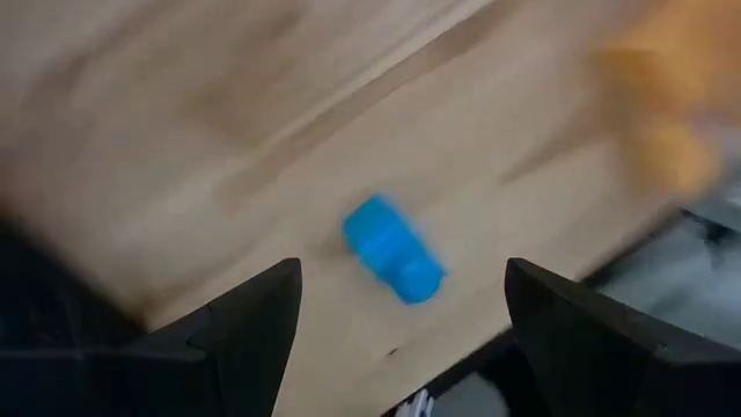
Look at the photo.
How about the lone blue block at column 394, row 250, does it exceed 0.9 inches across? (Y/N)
Y
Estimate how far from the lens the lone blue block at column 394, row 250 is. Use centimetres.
21.0 centimetres
